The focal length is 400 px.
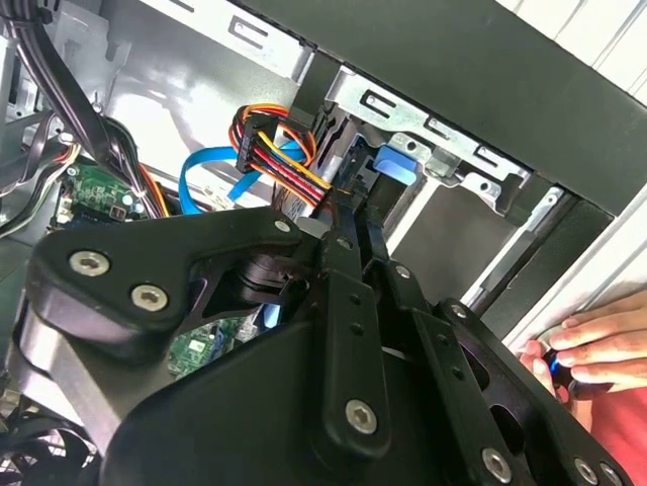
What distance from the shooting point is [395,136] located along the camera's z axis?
15.0 centimetres

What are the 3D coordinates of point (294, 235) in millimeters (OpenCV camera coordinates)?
(-8, -1, 116)

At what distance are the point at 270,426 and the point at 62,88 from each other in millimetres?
171

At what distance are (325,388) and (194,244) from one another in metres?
0.044

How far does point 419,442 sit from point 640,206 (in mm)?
392

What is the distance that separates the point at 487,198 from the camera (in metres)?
0.167

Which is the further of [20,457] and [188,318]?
[20,457]

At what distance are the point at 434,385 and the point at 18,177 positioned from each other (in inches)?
9.92

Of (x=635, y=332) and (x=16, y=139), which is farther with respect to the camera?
(x=635, y=332)

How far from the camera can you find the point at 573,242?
0.521 ft

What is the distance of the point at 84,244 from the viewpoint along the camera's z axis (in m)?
0.075

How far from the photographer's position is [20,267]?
0.319m

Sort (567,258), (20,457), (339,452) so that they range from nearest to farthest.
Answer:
(339,452)
(567,258)
(20,457)

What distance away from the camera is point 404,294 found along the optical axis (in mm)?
117

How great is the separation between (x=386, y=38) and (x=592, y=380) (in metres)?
0.391

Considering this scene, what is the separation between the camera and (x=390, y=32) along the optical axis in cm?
12.0

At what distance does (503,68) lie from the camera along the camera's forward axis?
127mm

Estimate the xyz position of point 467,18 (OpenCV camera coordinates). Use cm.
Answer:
(4.4, -6.7, 12.0)

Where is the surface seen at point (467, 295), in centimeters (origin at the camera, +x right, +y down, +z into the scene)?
(6.5, 2.5, 17.8)

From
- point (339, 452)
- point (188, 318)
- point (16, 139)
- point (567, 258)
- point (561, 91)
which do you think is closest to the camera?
point (339, 452)

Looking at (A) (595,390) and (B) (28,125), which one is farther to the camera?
(A) (595,390)

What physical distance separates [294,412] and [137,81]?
286mm

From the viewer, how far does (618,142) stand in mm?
140
